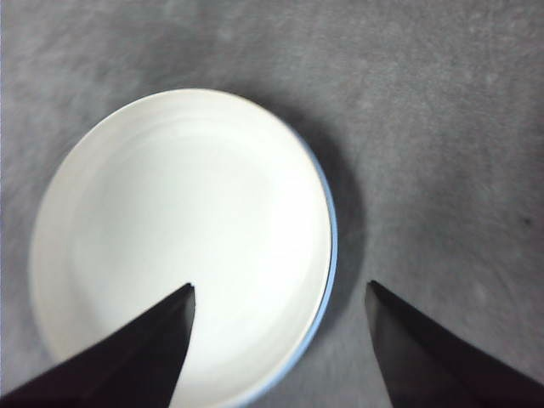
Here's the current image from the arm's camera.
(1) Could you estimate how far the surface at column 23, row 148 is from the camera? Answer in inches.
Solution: Approximately 13.7 inches.
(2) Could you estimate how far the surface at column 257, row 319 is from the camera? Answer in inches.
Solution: Approximately 8.9 inches.
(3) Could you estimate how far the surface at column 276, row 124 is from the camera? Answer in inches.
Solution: Approximately 8.7 inches.
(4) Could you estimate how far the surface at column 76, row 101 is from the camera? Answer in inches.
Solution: Approximately 13.2 inches.
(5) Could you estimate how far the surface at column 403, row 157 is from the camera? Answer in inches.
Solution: Approximately 8.8 inches.
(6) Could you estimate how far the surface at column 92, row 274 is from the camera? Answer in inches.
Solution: Approximately 11.0 inches.
